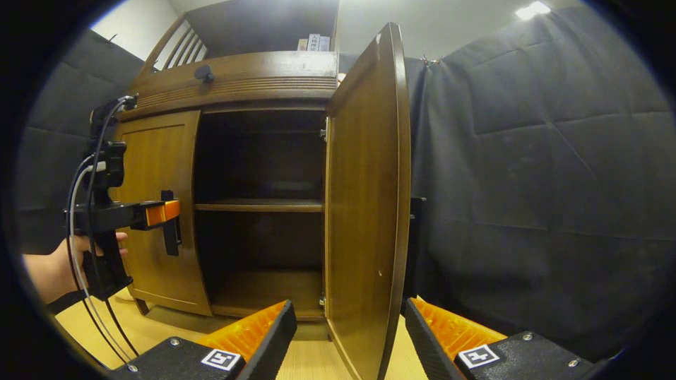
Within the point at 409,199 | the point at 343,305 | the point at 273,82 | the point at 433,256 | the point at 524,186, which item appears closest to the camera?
the point at 409,199

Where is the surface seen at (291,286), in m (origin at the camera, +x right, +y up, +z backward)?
(-0.147, -0.333, -0.628)

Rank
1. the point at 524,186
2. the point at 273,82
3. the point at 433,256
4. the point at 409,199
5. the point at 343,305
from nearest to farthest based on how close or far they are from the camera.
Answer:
1. the point at 409,199
2. the point at 343,305
3. the point at 273,82
4. the point at 524,186
5. the point at 433,256

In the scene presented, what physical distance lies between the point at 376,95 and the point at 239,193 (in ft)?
2.202

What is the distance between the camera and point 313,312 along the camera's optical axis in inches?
18.47

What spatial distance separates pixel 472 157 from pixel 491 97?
0.315 metres

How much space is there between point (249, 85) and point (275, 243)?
611 millimetres

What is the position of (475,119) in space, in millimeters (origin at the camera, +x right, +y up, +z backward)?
(584, 356, -808)

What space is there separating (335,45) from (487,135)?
2.230 feet

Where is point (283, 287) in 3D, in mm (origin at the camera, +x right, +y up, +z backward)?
(-169, -332, -617)

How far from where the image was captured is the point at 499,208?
66.2cm

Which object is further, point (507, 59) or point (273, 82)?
point (507, 59)

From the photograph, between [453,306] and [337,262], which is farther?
[453,306]

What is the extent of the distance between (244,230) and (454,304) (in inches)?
36.06

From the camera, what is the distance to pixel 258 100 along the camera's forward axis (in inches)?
16.18

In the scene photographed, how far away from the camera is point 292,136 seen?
2.423 ft

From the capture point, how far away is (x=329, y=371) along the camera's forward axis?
33.5 cm

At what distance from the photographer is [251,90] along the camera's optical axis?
1.328 ft

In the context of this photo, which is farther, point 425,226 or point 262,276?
point 425,226

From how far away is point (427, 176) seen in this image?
1.091 m

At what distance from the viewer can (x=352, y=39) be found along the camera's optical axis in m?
1.253

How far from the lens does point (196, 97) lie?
0.384 metres

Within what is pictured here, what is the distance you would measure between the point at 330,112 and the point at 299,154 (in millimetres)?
361
